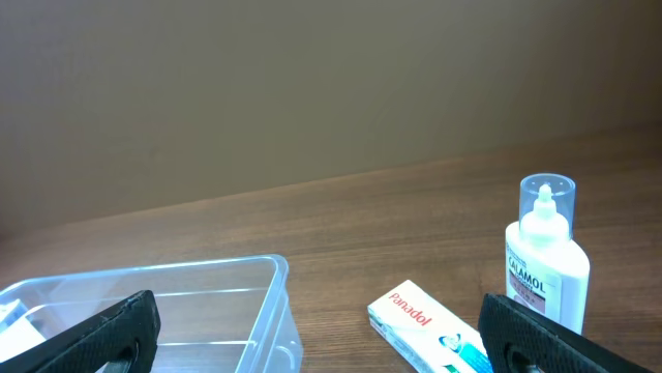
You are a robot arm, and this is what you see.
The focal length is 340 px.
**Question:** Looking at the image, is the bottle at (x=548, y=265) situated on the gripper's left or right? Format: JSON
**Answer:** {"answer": "right"}

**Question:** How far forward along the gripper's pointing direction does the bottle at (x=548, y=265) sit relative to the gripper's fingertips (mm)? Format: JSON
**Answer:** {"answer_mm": 101}

